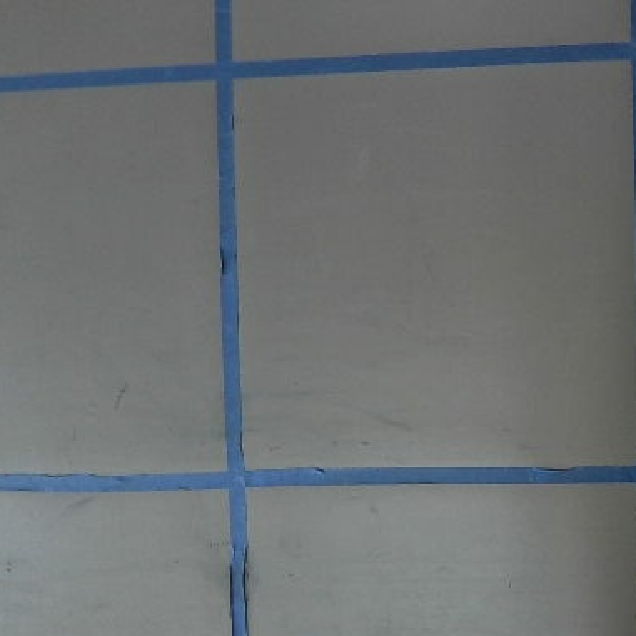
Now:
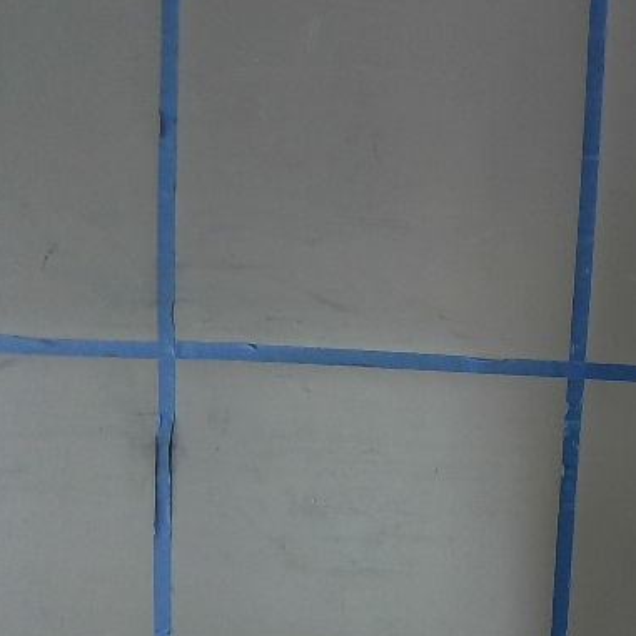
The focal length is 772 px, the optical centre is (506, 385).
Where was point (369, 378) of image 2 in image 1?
[437, 495]
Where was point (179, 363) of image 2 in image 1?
[249, 491]
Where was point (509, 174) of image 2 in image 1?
[564, 282]
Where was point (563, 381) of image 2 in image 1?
[634, 486]
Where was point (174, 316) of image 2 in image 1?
[243, 445]
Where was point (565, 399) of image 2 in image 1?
out of view
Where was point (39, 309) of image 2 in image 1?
[114, 447]
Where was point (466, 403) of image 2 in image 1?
[536, 514]
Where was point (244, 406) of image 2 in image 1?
[314, 530]
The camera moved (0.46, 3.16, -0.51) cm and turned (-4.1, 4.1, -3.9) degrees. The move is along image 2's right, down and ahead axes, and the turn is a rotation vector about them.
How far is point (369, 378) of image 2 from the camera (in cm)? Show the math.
Match in image 1: (437, 495)
Lens distortion: small
Without the rotation = (437, 495) rotated by (4.1, -4.1, 3.9) degrees = (376, 433)
Disparity in y = 433 - 378 = 55 px
Pixels from centre = 433 - 385 = 48 px
Depth = (focal length * move down - pixels from centre * move ahead) / disparity = (772 * 3.16 - 48 * (-0.51)) / 55 = (2439.52 - (-24.48)) / 55 = 2464 / 55 = 44.8 cm
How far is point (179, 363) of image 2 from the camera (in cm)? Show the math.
Match in image 1: (249, 491)
Lens distortion: small
Without the rotation = (249, 491) rotated by (4.1, -4.1, 3.9) degrees = (183, 417)
Disparity in y = 417 - 363 = 54 px
Pixels from centre = 417 - 385 = 32 px
Depth = (focal length * move down - pixels from centre * move ahead) / disparity = (772 * 3.16 - 32 * (-0.51)) / 54 = (2439.52 - (-16.32)) / 54 = 2455.84 / 54 = 45.5 cm
